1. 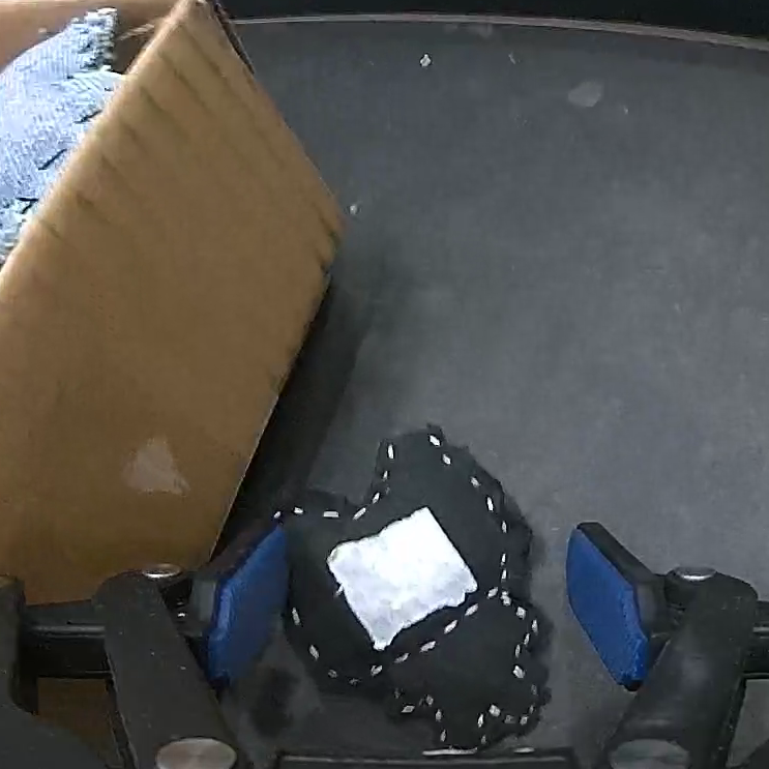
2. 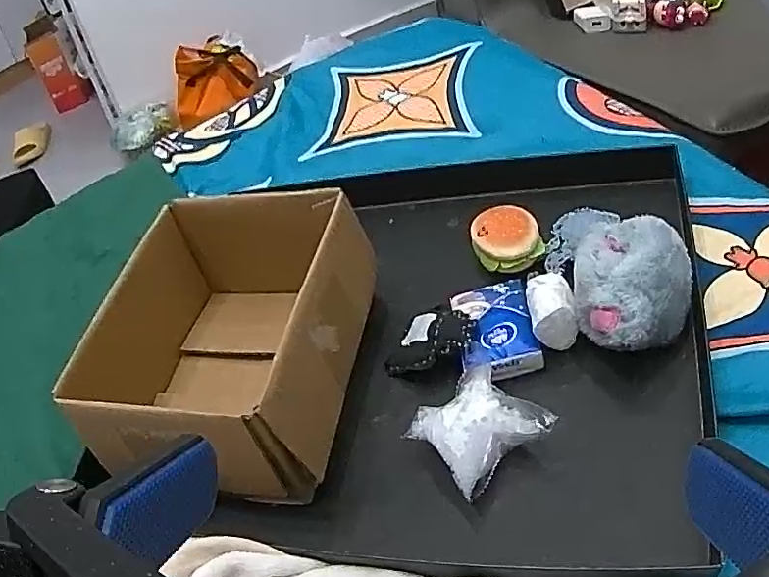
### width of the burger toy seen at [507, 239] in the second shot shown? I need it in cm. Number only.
5.0

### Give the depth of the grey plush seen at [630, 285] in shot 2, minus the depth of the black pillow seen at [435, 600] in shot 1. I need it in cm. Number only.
27.9

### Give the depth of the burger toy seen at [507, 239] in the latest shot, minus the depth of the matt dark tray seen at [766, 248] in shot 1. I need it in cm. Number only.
34.6

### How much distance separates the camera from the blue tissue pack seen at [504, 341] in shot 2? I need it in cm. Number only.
46.5

